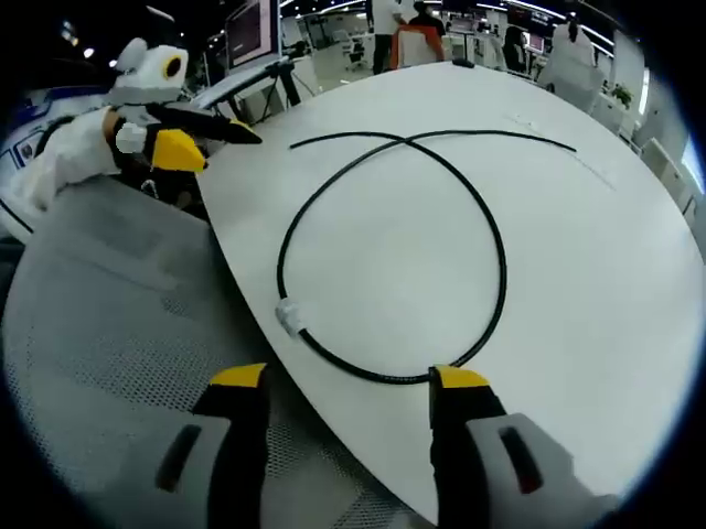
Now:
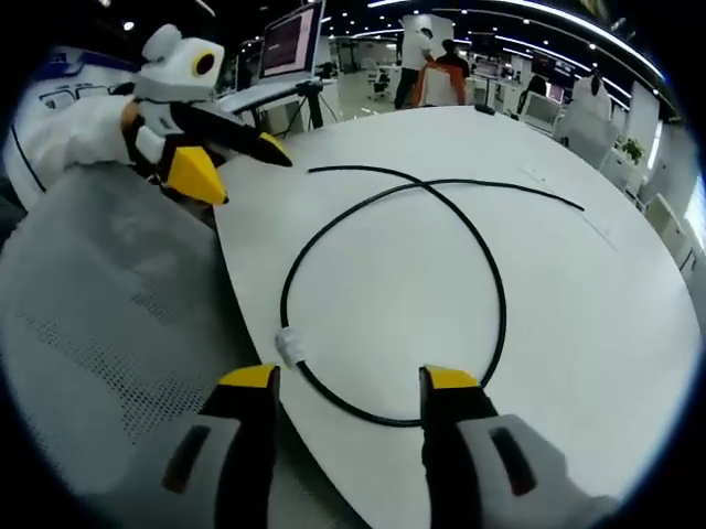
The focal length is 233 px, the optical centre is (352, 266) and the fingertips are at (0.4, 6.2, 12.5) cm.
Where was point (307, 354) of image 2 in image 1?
[308, 322]
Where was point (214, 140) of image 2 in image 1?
[191, 131]
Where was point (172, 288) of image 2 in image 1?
[175, 283]
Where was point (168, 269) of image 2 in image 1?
[170, 265]
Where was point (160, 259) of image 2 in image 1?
[161, 256]
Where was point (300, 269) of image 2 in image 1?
[293, 240]
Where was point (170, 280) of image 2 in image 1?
[172, 276]
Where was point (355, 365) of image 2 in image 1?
[356, 326]
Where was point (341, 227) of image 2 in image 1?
[329, 193]
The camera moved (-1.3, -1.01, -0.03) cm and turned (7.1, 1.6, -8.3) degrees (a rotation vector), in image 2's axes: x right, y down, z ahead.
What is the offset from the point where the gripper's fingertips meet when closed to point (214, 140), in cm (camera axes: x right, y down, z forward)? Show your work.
Same point in image 1: (191, 131)
Lens distortion: too large to triangulate
Depth by eye ≈ 17.4 cm
Right of the camera ≈ -13.5 cm
Down from the camera ≈ -12.4 cm
From the fingertips = (right, down, depth) − fingertips = (-13.5, -12.4, 17.4) − (0.4, 6.2, 12.5) = (-13.9, -18.6, 4.9) cm
Would the fingertips close on that exact spot? no
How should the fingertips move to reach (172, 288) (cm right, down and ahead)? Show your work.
Same point in image 1: (175, 283)
Lens distortion: too large to triangulate
Depth by eye ≈ 18.8 cm
Right of the camera ≈ -18.7 cm
Down from the camera ≈ 2.3 cm
From the fingertips = (right, down, depth) − fingertips = (-18.7, 2.3, 18.8) − (0.4, 6.2, 12.5) = (-19.1, -3.9, 6.3) cm
Would the fingertips close on that exact spot? no
